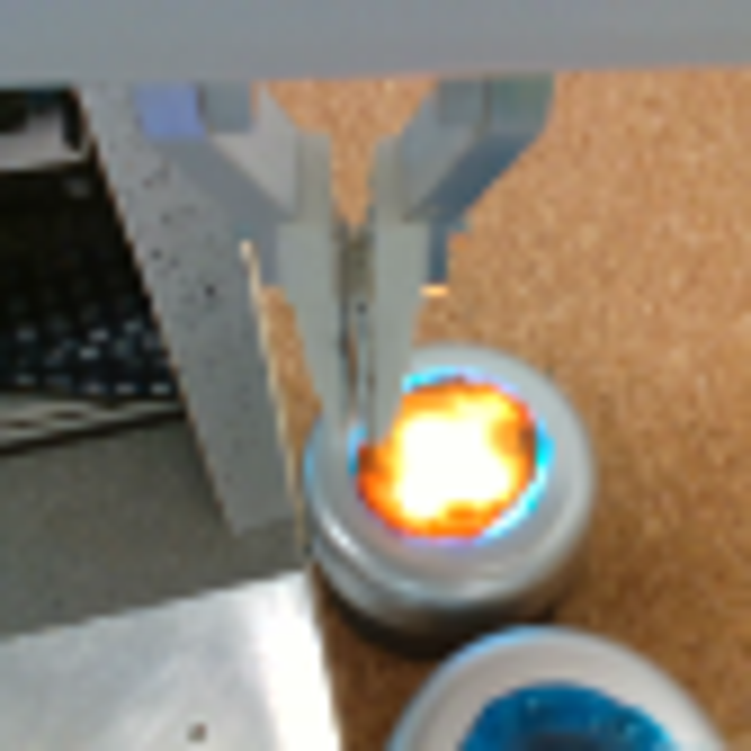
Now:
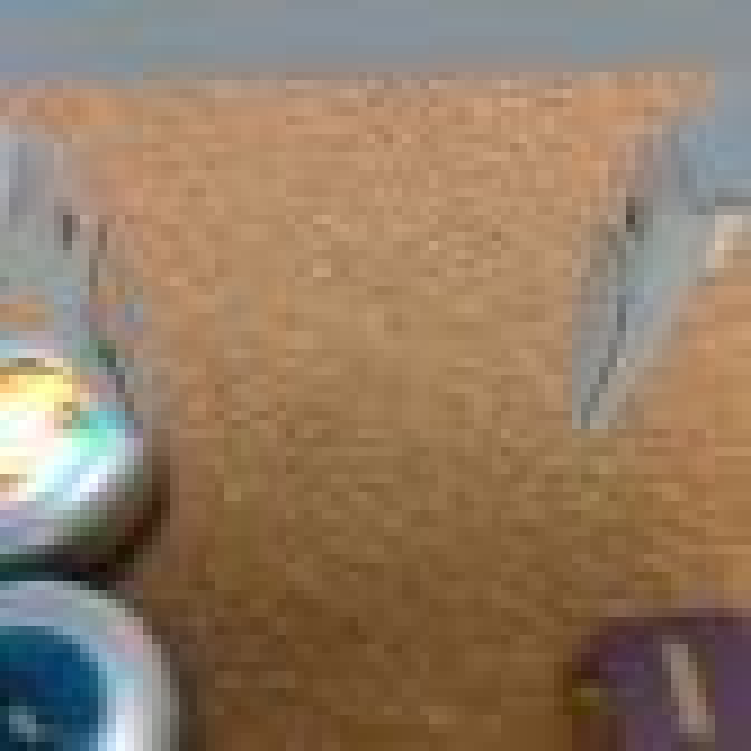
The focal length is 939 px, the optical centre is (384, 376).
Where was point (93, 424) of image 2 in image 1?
[552, 448]
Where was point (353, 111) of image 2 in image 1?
[662, 108]
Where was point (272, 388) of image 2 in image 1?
[661, 407]
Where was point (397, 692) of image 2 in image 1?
out of view
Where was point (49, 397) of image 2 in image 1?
[488, 416]
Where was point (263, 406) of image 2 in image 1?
[656, 427]
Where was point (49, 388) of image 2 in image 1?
[487, 407]
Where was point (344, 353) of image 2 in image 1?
[731, 365]
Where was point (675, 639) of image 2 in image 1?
out of view
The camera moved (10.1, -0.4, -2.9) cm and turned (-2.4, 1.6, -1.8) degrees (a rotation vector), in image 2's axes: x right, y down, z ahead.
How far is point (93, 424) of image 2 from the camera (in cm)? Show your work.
In image 1: (552, 448)
Lens distortion: small
Corrected for the turn = (552, 448) rotated by (2.4, -1.6, 1.8) degrees = (523, 413)
Disparity in x = 523 − 93 = 430 px
Pixels from centre = 523 − 384 = 139 px
Depth = (focal length × move right − pixels from centre × move ahead) ÷ disparity = (939 × 10.1 − 139 × (-2.9)) ÷ 430 = (9483.9 − (-403.1)) ÷ 430 = 9887 ÷ 430 = 23.0 cm
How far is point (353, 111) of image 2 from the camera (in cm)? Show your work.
In image 1: (662, 108)
Lens distortion: small
Corrected for the turn = (662, 108) rotated by (2.4, -1.6, 1.8) degrees = (646, 76)
Disparity in x = 646 − 353 = 293 px
Pixels from centre = 646 − 384 = 262 px
Depth = (focal length × move right − pixels from centre × move ahead) ÷ disparity = (939 × 10.1 − 262 × (-2.9)) ÷ 293 = (9483.9 − (-759.8)) ÷ 293 = 10243.7 ÷ 293 = 35.0 cm
